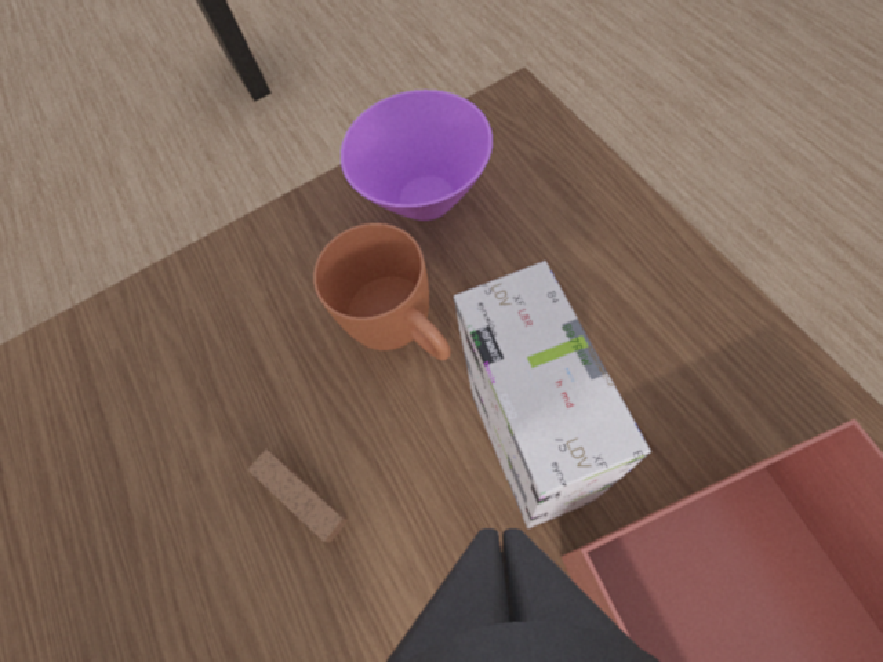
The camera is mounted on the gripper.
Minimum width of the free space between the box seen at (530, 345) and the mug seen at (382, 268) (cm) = 2.6 cm
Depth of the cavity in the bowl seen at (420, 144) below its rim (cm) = 6.7 cm
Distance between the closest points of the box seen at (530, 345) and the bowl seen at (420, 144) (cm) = 13.8 cm
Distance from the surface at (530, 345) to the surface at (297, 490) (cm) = 23.1 cm
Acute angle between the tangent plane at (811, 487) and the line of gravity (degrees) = 0°
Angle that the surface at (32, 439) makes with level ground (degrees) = 0°
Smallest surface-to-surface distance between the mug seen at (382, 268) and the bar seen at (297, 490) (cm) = 10.8 cm
